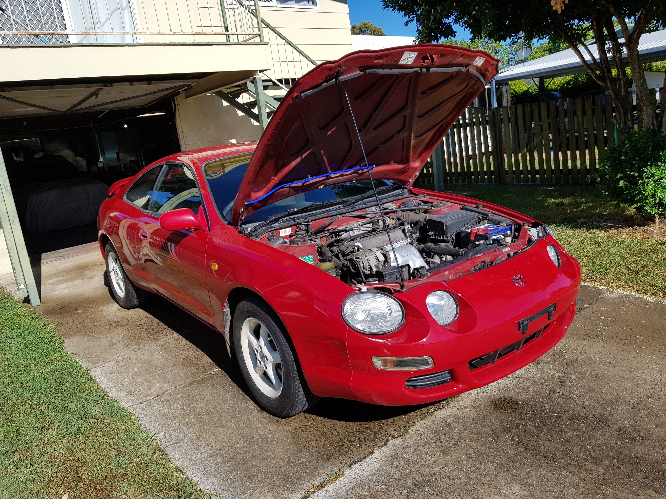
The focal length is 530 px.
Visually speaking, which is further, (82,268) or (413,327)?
(82,268)

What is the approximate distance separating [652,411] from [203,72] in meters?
7.30

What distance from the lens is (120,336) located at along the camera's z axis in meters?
4.92

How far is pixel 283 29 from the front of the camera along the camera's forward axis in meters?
10.7

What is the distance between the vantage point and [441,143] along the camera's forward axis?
1173 centimetres

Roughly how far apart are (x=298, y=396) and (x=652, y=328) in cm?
272

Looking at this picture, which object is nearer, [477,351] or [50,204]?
[477,351]

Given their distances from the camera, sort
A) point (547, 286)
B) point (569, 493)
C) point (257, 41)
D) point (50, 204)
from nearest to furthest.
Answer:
1. point (569, 493)
2. point (547, 286)
3. point (257, 41)
4. point (50, 204)

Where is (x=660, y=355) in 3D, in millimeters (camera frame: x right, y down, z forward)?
(2177, 705, 3545)

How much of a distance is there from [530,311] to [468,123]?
859cm

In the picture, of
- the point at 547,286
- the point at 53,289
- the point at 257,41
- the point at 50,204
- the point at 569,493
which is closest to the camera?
the point at 569,493

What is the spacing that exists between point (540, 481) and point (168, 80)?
24.9 ft

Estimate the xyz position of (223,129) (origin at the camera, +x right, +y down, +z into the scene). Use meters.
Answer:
(-2.23, -2.43, 10.80)

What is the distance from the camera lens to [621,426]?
2.85 m

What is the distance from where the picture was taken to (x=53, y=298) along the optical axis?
636 centimetres

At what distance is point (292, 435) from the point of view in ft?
10.1

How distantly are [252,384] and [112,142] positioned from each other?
10882 millimetres

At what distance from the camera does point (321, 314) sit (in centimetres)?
270

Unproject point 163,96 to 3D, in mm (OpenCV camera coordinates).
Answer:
(-3211, -2898, 10094)

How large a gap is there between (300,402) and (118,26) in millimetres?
8132

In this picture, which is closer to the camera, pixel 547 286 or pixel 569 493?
pixel 569 493

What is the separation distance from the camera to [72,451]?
305 cm

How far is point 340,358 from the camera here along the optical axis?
267 centimetres
